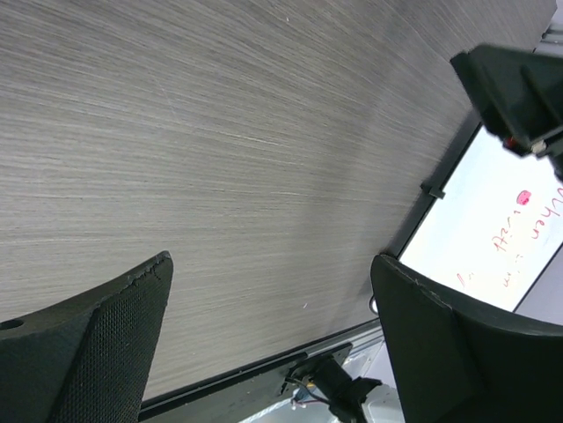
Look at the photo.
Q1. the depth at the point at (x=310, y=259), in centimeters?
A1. Approximately 49.2 centimeters.

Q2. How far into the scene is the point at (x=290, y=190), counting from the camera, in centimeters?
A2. Approximately 39.4 centimeters.

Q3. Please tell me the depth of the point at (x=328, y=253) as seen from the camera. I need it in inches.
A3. Approximately 20.4 inches.

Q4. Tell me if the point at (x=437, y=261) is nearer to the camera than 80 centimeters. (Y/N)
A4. Y.

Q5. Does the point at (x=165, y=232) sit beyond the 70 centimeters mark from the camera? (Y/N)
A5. N.

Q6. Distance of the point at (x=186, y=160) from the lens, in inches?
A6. Approximately 11.4 inches.

